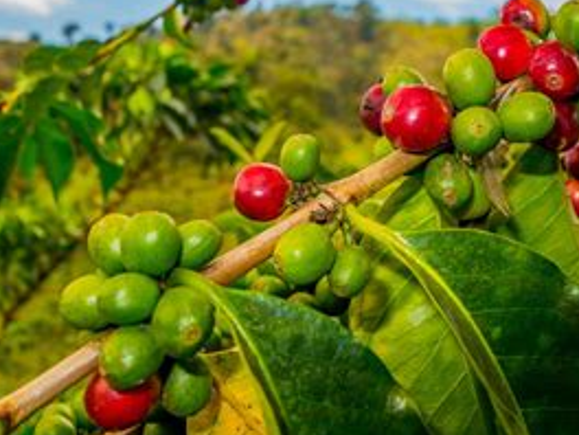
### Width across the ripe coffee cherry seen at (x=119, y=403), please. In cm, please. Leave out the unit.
1.4

